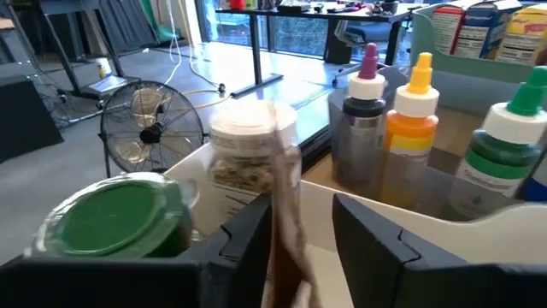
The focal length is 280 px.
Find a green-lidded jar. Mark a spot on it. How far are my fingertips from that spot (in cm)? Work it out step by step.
Where the fingertips would meet: pixel (301, 205), depth ≈ 11.0 cm
Green-lidded jar: pixel (115, 213), depth ≈ 8.4 cm
Ahead = object depth - fingertip depth = 8.4 - 11.0 = -2.6 cm
Right of the fingertips ≈ -5.9 cm
Down from the fingertips ≈ -0.2 cm
Distance = sqrt(ahead^2 + right^2 + down^2) = sqrt((-2.6)^2 + (-5.9)^2 + (-0.2)^2) = 6.5 cm
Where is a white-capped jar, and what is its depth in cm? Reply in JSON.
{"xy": [249, 154], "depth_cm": 12.8}
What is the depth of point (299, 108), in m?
2.442
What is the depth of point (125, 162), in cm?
148.2
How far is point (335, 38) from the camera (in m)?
3.224
